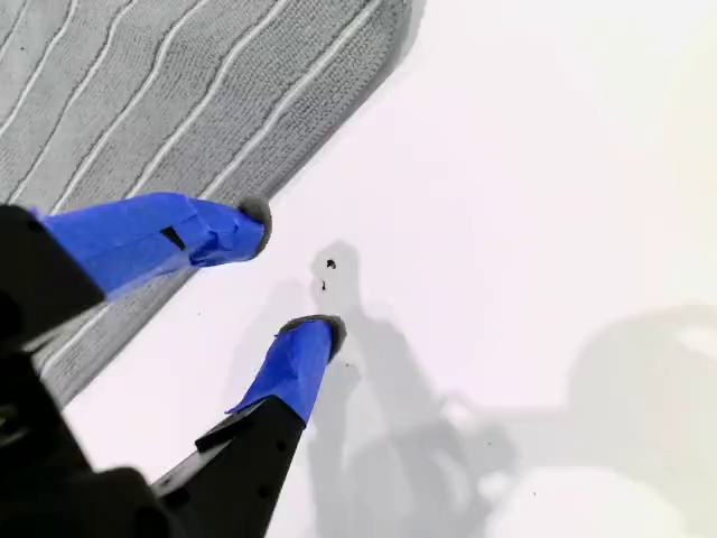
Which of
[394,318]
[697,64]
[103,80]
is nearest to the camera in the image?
[697,64]

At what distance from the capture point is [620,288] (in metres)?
0.141

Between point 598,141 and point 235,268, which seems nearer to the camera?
point 598,141

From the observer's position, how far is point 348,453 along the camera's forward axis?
0.607 ft

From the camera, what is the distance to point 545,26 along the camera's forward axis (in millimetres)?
152

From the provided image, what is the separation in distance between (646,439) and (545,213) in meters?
0.068

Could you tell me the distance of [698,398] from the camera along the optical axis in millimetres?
131

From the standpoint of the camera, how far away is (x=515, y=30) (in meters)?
0.155

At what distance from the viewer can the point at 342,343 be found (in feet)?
0.590

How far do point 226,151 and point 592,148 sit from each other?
131 mm

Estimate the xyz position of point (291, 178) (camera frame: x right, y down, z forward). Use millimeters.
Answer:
(-26, -33, 188)

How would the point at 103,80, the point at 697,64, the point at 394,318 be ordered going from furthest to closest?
the point at 103,80
the point at 394,318
the point at 697,64

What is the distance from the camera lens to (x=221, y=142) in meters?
0.200

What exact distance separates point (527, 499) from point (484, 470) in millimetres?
14

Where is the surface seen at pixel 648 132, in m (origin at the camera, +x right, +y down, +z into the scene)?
(0.079, -0.037, 0.140)

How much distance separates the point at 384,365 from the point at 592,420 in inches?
2.60

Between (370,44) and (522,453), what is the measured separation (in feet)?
0.459

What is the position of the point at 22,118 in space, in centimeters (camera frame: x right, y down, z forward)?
(-17.8, -7.9, 26.6)

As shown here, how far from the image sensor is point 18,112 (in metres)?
0.268

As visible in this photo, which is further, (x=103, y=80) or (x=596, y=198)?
(x=103, y=80)

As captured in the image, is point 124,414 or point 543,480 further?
point 124,414

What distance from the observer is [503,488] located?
0.157 meters

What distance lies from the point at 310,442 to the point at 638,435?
111 mm
